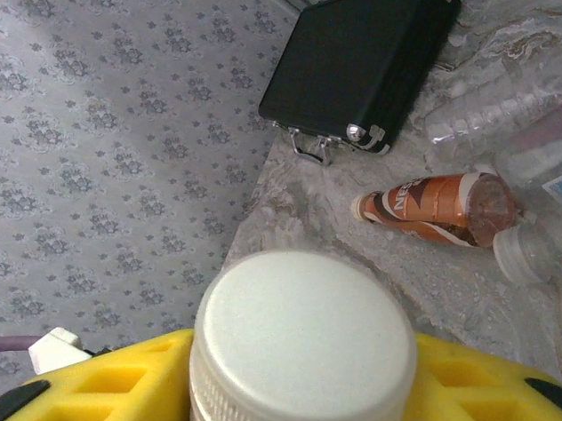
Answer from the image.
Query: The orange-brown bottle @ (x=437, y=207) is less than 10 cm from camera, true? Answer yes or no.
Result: no
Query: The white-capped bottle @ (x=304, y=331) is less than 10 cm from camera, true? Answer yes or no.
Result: yes
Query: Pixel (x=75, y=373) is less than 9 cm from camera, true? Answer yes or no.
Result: yes
